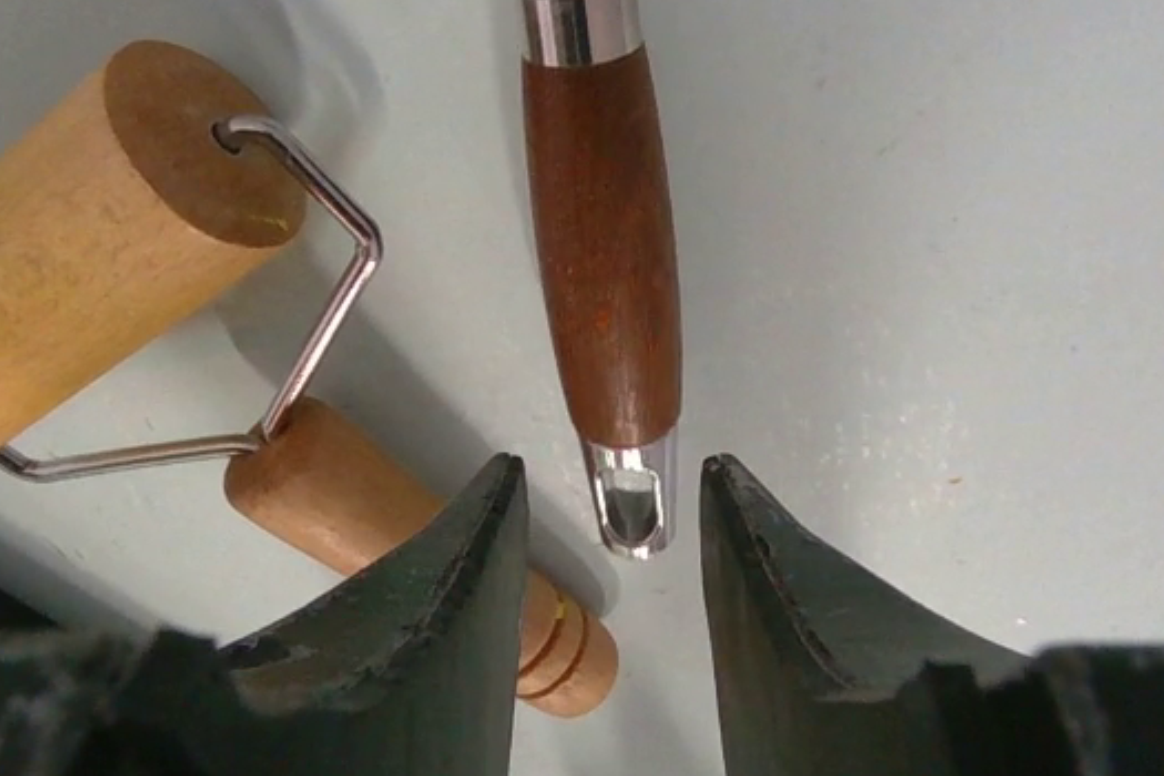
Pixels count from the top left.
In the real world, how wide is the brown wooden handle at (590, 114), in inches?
around 0.9 inches
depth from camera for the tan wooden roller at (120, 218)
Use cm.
around 14.7 centimetres
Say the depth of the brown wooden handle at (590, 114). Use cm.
around 15.2 centimetres
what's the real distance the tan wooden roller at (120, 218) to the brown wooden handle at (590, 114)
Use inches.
around 3.0 inches
